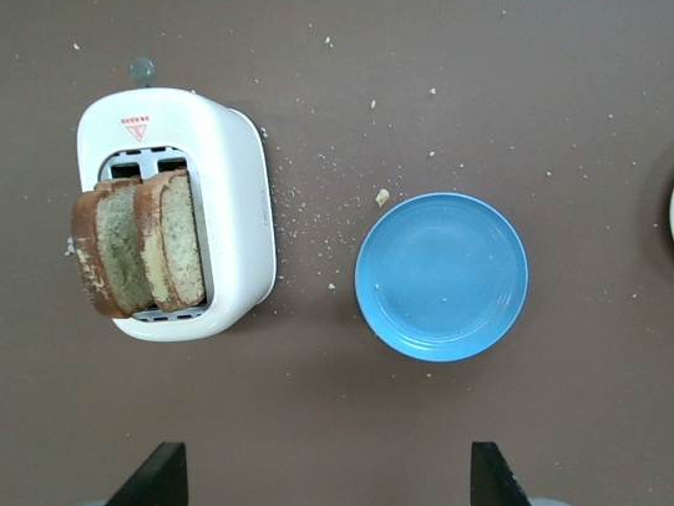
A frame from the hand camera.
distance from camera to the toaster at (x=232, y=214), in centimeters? 42.9
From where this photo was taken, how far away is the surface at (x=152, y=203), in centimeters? 34.6
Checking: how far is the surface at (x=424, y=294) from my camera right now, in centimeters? 57.2
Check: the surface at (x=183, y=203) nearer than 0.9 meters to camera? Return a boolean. true
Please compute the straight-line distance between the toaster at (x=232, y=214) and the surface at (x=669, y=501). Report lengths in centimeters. 65.2
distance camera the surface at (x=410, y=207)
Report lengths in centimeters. 54.7
